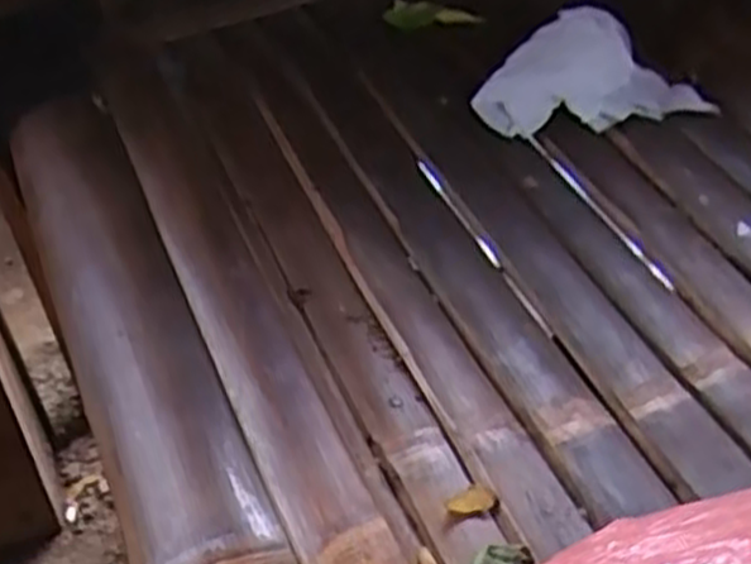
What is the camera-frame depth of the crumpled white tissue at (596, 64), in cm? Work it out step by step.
Edge pixels: (479, 119), (691, 85)
Real span across the line of sight ≈ 11.0 cm
Span in the image = √((691 - 479)² + (119 - 85)²) = 215 px
Focal length ≈ 960 px
Depth = focal length · real span / span in the image = 960 · 11.0 / 215 = 49.1 cm
